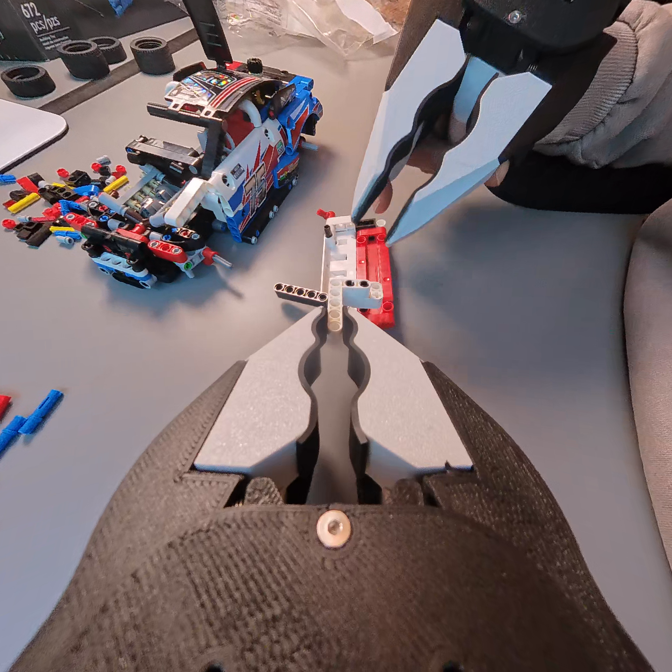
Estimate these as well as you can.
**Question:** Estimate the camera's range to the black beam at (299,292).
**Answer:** Around 18.6 cm.

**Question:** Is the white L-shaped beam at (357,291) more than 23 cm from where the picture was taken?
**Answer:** No.

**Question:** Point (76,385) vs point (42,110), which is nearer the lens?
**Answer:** Point (76,385).

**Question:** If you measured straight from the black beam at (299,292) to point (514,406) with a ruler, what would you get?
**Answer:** Around 15.1 cm.

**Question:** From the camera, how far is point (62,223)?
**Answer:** Around 21.5 cm.

